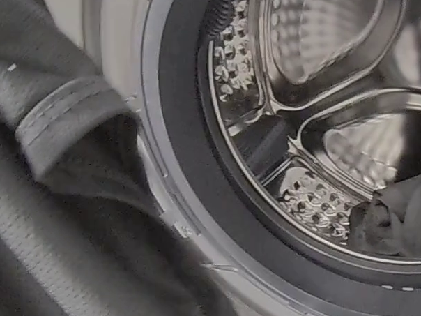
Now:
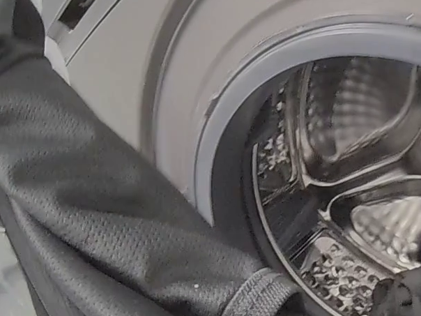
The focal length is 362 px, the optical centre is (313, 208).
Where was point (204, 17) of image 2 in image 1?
out of view
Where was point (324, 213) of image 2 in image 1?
[295, 140]
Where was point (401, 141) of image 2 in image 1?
[373, 52]
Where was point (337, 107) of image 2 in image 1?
[304, 15]
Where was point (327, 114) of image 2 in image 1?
[294, 25]
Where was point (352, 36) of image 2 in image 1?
out of view
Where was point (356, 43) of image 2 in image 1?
out of view
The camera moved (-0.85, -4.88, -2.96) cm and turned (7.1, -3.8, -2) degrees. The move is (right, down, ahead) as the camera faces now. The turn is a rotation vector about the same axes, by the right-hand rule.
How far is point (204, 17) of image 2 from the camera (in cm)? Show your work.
In image 1: out of view, so can't triangulate
Estimated depth ≈ 23.4 cm
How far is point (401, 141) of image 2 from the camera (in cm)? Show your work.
In image 1: (373, 52)
Lens distortion: too large to triangulate
Estimated depth ≈ 49.8 cm
